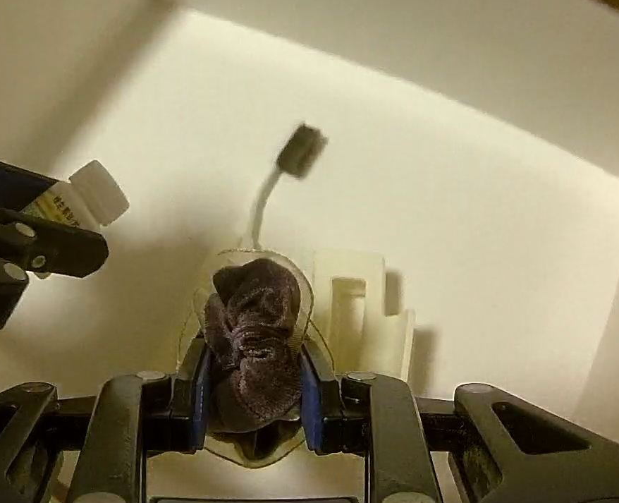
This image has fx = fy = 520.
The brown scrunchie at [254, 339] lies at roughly 0.128 m from the camera.
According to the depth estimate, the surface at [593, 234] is 0.253 m from the camera.
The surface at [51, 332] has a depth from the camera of 0.251 m.
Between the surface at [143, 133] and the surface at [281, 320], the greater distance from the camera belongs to the surface at [143, 133].
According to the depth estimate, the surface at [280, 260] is 0.134 m from the camera.
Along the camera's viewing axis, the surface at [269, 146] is 0.282 m out.
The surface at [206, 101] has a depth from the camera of 0.295 m.
